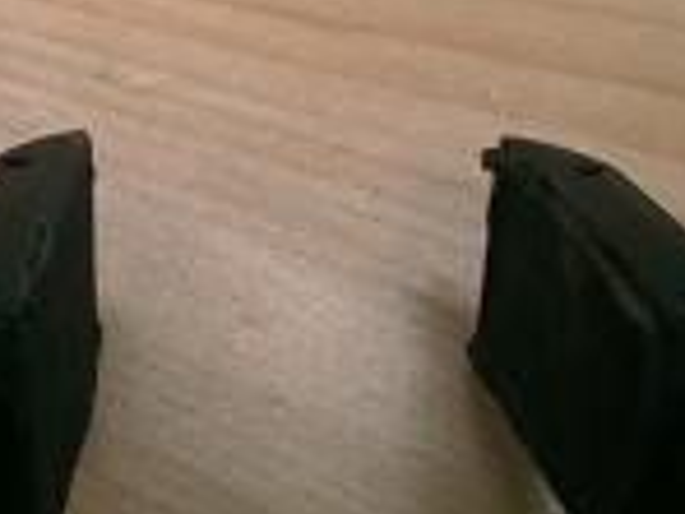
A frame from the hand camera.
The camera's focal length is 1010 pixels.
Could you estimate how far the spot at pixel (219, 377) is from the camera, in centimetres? 10.7
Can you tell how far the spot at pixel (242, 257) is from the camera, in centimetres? 11.4
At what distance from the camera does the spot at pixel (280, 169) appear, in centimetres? 11.9
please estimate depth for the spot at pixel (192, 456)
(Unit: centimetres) 10.3
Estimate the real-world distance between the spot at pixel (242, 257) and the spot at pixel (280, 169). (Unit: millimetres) 12
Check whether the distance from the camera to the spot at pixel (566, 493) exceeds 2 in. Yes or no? Yes.
